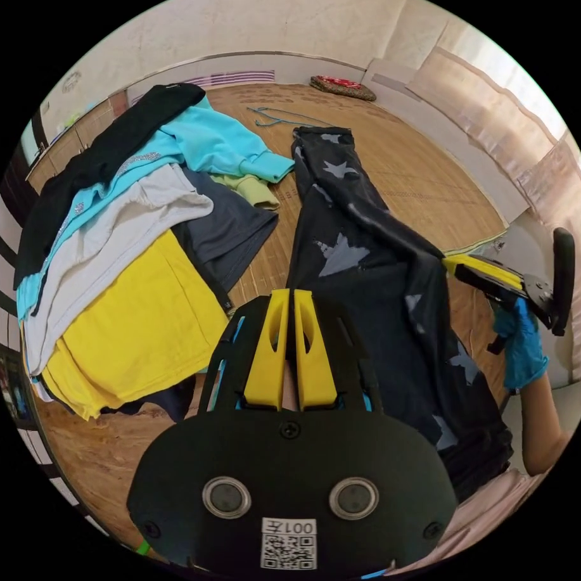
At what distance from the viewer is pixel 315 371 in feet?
0.23

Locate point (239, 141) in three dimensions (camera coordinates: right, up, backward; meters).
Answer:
(-0.111, 0.313, -0.292)

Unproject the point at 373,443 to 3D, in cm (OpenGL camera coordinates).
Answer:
(2.5, -4.8, -3.9)

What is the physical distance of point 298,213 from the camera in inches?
10.28

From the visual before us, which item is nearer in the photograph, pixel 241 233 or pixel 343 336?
pixel 343 336

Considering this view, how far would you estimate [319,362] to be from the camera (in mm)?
73

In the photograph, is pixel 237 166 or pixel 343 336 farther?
pixel 237 166

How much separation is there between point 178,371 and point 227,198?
231 mm

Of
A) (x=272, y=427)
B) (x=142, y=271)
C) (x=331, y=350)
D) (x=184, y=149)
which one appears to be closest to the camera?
(x=272, y=427)

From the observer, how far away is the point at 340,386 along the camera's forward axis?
6.3 cm

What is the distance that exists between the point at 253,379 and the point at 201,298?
0.14 metres

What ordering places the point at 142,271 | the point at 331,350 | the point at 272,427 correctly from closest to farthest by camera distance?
1. the point at 272,427
2. the point at 331,350
3. the point at 142,271

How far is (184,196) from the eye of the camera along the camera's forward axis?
19.8 centimetres

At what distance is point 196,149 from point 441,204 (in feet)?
2.04

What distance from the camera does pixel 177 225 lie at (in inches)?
7.31

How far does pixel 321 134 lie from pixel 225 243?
0.43 meters

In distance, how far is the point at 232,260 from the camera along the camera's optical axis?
21.4 centimetres

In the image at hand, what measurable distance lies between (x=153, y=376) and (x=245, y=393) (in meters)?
0.17

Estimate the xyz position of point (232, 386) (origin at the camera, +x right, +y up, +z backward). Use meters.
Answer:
(-0.023, -0.038, -0.064)

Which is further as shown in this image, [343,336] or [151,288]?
[151,288]

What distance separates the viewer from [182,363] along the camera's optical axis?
156 mm

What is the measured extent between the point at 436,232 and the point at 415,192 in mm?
140

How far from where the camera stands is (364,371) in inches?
2.68
